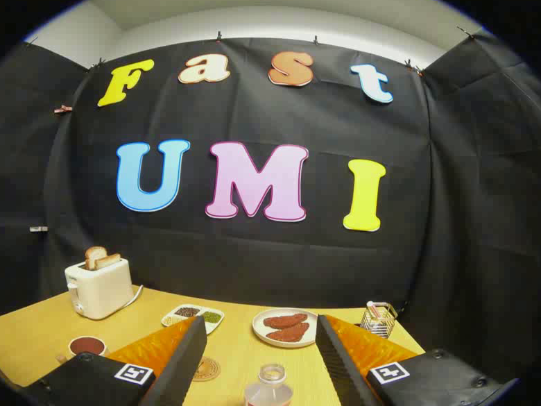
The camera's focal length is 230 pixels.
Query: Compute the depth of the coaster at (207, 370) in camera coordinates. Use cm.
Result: approx. 31 cm
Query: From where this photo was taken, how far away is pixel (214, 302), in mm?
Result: approx. 683 mm
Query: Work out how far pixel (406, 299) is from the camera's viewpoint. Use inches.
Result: approx. 29 in
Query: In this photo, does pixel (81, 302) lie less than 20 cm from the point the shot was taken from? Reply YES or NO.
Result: NO
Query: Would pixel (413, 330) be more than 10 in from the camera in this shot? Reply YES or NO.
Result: YES
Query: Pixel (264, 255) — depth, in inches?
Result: approx. 29 in
